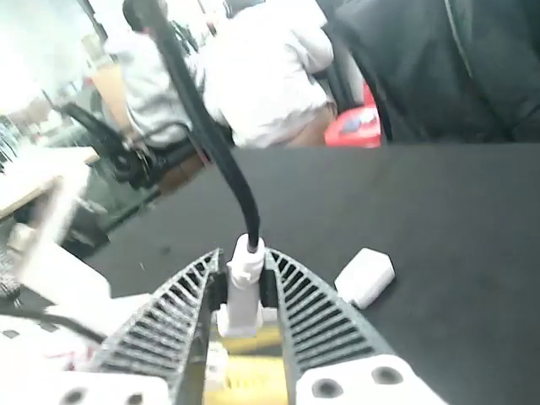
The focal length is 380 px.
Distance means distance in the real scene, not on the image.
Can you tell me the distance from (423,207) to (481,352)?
0.579 ft

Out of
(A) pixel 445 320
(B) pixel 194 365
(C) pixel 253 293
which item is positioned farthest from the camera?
(A) pixel 445 320

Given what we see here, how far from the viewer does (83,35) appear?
2590mm

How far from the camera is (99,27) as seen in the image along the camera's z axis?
2565 millimetres

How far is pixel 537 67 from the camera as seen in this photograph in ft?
1.38

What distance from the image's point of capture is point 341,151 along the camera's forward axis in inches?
23.50

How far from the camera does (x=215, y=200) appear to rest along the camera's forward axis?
0.63 meters

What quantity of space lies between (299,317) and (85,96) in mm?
2716

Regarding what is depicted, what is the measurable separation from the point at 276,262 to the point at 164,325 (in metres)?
0.04

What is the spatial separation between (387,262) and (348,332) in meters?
0.26

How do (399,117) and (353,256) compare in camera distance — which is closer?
(353,256)

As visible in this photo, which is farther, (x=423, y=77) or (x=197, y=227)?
(x=197, y=227)

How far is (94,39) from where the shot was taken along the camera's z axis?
103.02 inches

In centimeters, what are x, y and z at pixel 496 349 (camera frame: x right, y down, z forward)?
(15.5, 10.3, 25.7)

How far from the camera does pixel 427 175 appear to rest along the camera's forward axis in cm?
45.5

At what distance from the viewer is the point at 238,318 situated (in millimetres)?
129

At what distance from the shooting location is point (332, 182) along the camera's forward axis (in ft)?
1.73

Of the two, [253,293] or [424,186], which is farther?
[424,186]

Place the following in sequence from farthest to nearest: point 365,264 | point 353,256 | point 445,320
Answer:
1. point 353,256
2. point 365,264
3. point 445,320

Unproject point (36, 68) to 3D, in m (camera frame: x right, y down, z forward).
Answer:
(-1.486, -0.831, 2.498)

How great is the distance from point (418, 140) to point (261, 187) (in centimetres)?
24.3

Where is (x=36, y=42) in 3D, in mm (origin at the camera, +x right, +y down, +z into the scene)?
(-1472, -991, 2470)

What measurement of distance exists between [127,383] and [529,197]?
400 mm
